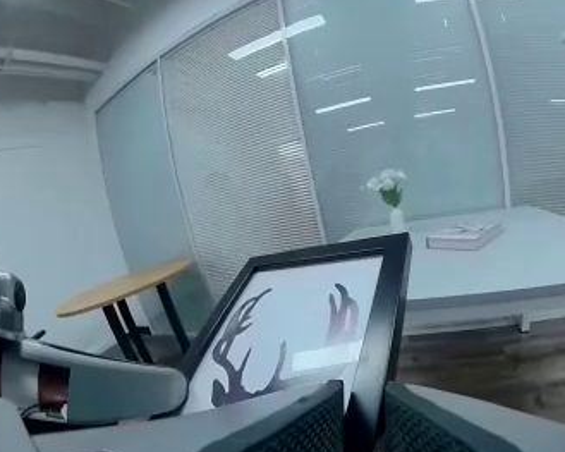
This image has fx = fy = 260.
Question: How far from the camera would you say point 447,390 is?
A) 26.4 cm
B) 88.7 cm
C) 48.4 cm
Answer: B

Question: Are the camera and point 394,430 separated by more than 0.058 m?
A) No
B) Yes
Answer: B

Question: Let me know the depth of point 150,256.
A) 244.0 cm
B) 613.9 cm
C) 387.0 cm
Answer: A

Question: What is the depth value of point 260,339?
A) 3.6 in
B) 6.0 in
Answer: B

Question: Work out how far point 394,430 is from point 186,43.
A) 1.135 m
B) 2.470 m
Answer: B

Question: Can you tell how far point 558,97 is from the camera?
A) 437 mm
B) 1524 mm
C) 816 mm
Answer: C

